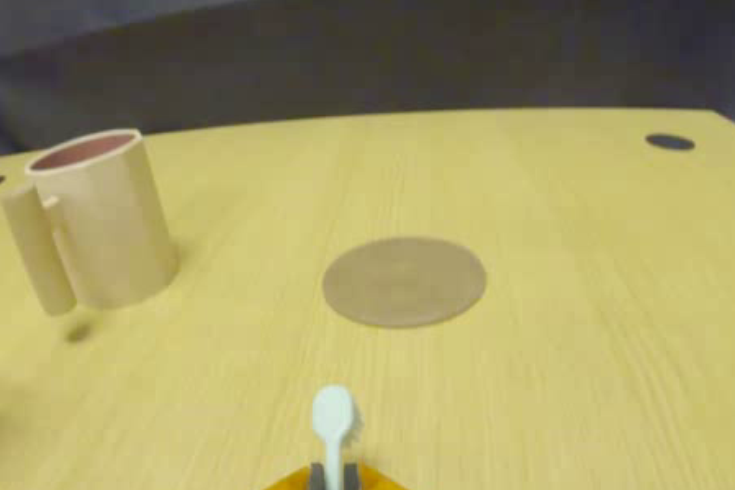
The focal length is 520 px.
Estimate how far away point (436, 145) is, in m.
0.50
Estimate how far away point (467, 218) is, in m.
0.36
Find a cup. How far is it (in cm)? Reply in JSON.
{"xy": [81, 210], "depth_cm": 26.4}
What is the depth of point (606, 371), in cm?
20.8
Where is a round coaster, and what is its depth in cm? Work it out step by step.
Location: (408, 279)
Endpoints: (323, 282), (485, 282)
Span in the image = 485 - 323 = 162 px
Real span ~ 9.2 cm
Depth = focal length * real span / span in the image = 520 * 9.2 / 162 = 29.5 cm
